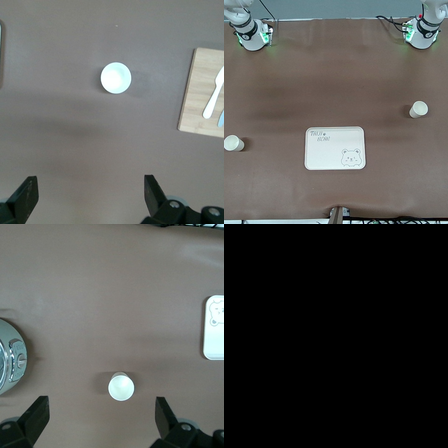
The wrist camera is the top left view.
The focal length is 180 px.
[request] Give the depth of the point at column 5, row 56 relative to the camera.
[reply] 53 centimeters from the camera.
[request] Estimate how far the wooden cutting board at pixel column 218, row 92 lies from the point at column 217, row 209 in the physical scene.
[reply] Estimated: 50 centimeters.
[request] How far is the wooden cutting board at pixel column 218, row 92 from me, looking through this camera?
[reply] Approximately 52 centimeters.
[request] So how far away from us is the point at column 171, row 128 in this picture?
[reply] About 55 centimeters.
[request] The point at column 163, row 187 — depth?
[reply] Roughly 58 centimeters.
